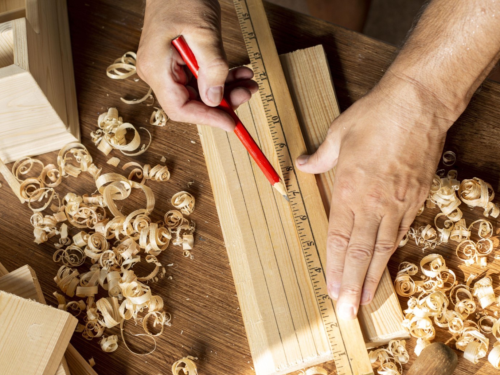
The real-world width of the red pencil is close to 1.0 cm.
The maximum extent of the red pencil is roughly 17.7 cm.
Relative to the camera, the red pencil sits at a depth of 51.1 cm.
